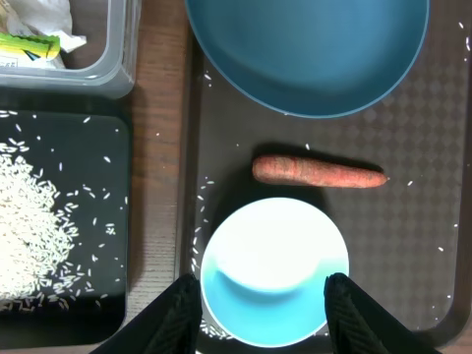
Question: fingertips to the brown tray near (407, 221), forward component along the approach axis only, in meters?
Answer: 0.198 m.

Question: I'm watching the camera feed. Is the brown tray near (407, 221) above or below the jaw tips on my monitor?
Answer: Above.

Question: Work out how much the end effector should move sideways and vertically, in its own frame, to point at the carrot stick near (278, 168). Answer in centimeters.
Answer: 1.6 cm to the right, 4.0 cm down.

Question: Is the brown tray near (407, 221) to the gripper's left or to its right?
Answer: Right.

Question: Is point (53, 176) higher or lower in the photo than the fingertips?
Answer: Higher.

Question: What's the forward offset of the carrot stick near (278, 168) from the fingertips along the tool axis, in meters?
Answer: 0.175 m.

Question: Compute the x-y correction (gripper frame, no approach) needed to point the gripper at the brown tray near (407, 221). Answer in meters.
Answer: 0.149 m to the right, 0.109 m down.

